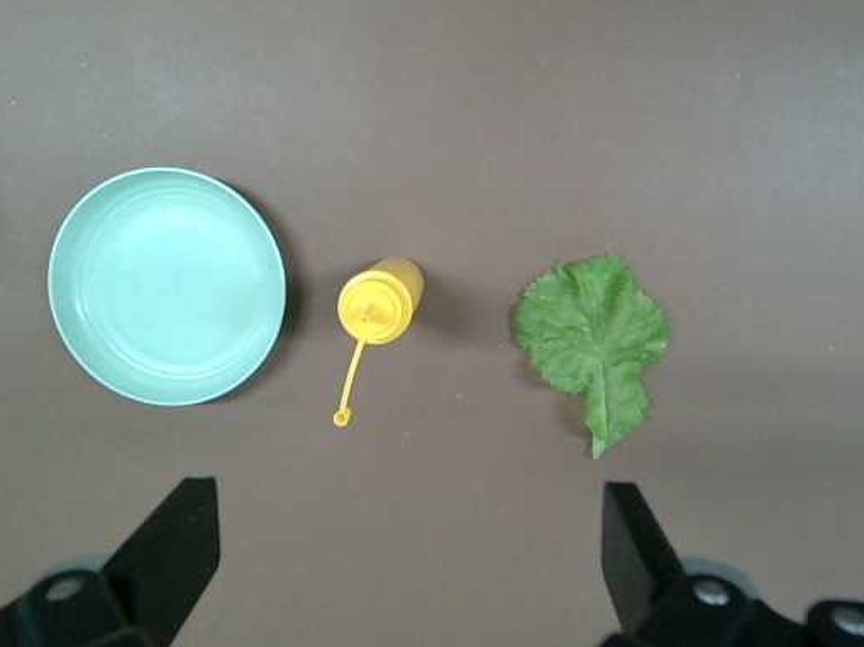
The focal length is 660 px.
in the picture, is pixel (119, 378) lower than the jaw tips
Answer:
No.
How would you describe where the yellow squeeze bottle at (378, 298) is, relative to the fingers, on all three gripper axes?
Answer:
1.5 inches to the left, 0.3 inches up and 9.7 inches forward from the fingertips.
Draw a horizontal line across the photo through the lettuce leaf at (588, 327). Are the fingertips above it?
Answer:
No.
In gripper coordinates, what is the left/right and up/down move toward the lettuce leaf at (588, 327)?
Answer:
To center the lettuce leaf at (588, 327) on the tool axis, the gripper moves 4.8 inches to the right and 1.7 inches down.
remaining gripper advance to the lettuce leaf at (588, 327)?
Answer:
About 15.1 inches.
